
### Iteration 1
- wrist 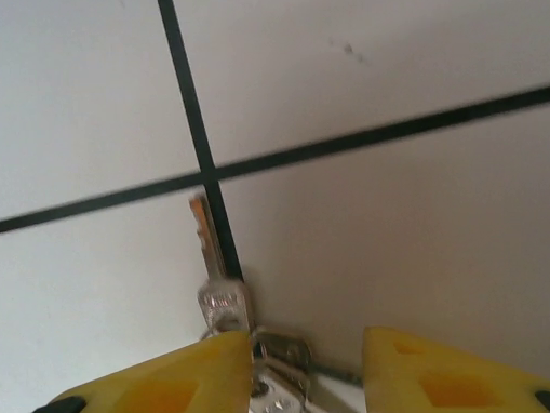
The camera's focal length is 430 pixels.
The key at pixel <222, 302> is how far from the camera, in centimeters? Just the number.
10.8
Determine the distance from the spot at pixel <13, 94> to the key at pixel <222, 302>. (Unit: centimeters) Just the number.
7.9

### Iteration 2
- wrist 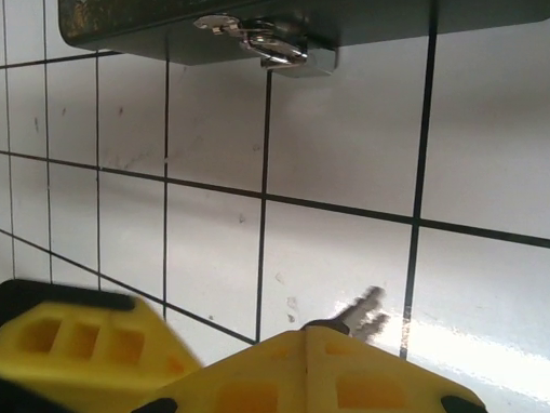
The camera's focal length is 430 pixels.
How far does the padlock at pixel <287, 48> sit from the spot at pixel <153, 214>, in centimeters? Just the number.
19.8
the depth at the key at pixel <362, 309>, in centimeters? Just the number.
23.4
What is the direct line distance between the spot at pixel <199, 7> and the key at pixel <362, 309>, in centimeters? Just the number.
17.0
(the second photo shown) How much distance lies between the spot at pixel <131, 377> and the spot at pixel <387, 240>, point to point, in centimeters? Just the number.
14.4
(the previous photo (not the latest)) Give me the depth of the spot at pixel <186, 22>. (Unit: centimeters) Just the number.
10.0
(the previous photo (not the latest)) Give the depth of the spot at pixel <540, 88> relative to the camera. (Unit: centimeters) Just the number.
8.2
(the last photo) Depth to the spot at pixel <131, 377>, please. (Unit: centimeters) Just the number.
11.7
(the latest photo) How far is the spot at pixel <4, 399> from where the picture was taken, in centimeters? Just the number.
13.7
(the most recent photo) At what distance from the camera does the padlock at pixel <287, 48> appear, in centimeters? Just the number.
19.8
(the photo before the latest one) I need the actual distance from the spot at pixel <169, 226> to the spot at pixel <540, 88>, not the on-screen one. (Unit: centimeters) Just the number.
9.0
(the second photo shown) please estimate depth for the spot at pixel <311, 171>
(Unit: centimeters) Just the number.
24.6
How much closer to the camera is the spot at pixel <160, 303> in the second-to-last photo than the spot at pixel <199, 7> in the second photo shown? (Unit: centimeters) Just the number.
5.5
